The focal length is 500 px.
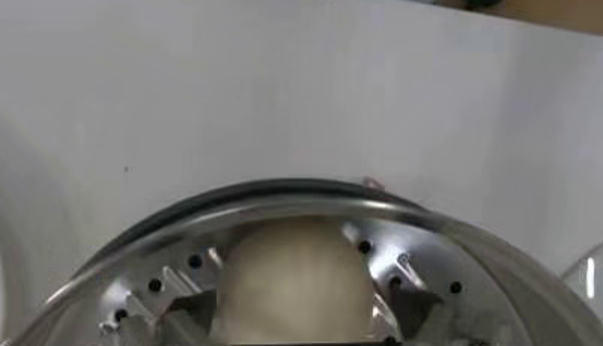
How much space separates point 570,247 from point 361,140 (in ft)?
0.67

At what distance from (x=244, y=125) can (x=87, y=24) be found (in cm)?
13.9

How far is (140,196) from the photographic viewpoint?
38.5 centimetres

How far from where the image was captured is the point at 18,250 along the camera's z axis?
376 millimetres

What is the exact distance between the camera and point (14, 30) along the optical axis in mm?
366

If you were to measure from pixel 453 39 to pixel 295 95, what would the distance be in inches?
5.27

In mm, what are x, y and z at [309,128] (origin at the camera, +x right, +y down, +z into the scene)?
(6, -35, 396)

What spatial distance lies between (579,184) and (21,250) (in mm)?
458

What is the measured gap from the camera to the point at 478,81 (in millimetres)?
406

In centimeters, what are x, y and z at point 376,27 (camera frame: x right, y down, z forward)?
(5.9, -11.4, 39.5)

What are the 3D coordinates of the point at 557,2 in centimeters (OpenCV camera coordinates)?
(59.5, -39.6, 117.4)

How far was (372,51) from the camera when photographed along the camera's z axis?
39.7 cm

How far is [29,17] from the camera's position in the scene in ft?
1.21

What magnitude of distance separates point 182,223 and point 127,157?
177mm

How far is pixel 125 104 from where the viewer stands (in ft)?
1.24

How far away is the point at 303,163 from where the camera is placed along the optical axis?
1.302 feet

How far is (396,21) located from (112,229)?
276mm

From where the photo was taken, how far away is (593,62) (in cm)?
41.4

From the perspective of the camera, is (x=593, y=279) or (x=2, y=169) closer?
(x=2, y=169)
